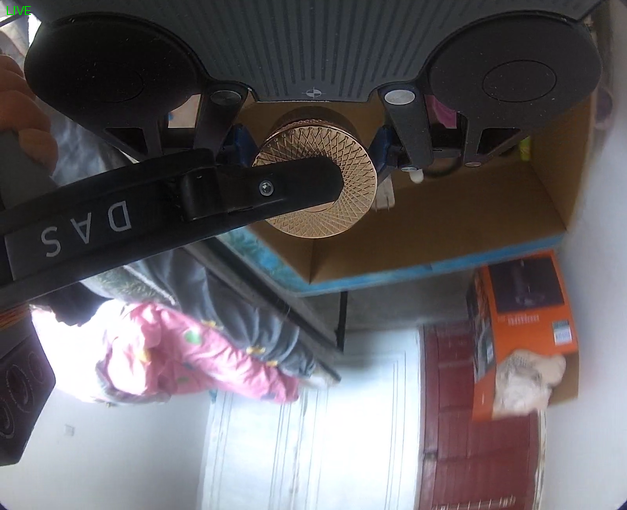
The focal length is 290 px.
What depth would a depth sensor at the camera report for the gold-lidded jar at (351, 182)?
11.6 cm.
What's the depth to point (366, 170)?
11.3 cm.
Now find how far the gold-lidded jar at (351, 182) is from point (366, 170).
0.8 cm.
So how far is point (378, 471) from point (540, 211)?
184.6 cm.
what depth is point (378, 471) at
141.3 cm.
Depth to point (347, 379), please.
186.8 cm.
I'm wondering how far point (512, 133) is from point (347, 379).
202.7 cm.
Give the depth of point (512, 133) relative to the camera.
6.9 cm.
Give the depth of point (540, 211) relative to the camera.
23.1 cm.
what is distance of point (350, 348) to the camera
198.3 cm.
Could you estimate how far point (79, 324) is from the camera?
63.1 cm.
